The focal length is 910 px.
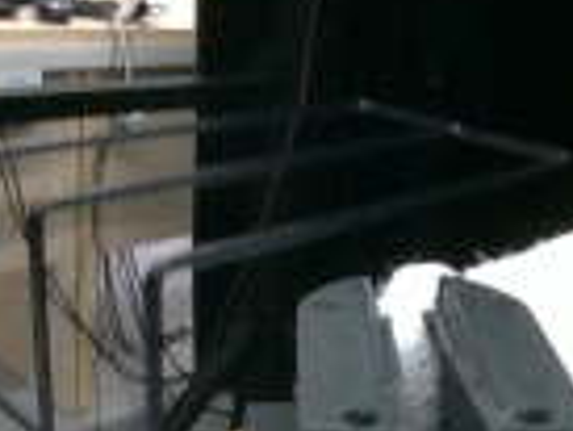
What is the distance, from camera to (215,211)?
1.50 metres

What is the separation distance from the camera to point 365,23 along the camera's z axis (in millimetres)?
1468

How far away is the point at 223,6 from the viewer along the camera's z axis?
139.1 cm

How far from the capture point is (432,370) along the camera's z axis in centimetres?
9.8

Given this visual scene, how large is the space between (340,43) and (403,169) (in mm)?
247

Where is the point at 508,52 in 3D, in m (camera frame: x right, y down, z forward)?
(0.326, -0.236, 1.352)

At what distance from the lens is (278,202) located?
145.6 cm

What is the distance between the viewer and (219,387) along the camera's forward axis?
160.2cm

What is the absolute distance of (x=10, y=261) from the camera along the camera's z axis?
1587 mm

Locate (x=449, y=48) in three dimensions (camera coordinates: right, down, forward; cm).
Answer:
(25.3, -25.5, 142.8)

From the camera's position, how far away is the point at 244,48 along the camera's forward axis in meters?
1.43

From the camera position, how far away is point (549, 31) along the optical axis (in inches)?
51.04

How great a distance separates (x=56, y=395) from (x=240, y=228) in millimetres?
573

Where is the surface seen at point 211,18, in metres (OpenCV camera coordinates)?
(-0.111, -0.288, 1.389)
